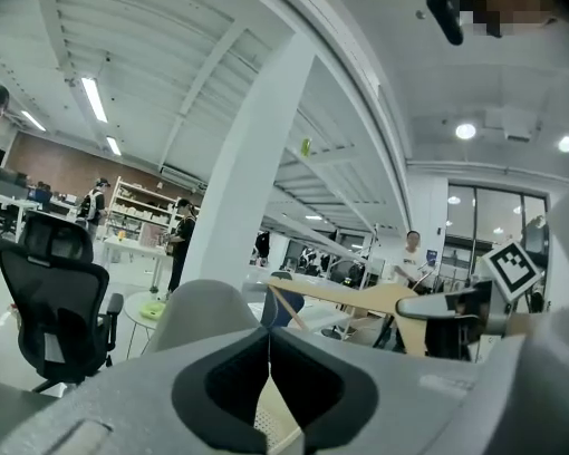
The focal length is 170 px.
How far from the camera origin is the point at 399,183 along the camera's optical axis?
2.625 metres

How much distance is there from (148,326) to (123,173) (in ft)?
16.930

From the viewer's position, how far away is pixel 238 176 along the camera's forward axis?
2.125 ft

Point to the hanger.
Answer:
[364, 297]

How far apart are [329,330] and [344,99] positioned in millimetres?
3375

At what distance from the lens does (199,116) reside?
7.300 feet

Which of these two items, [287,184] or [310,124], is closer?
[287,184]

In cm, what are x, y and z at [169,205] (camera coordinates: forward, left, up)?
(447.0, 348.0, 73.2)

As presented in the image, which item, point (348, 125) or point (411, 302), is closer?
point (411, 302)

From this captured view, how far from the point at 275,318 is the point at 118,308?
91.9cm

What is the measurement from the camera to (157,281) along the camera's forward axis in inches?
80.45

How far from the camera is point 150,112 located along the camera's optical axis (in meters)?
2.083

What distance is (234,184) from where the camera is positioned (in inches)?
25.26

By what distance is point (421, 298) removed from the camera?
6.75 inches

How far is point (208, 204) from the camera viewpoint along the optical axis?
698mm

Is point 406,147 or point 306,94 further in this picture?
point 406,147

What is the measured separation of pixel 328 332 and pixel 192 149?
4.760 m

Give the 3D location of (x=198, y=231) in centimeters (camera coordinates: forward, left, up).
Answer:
(69.6, 38.5, -1.2)
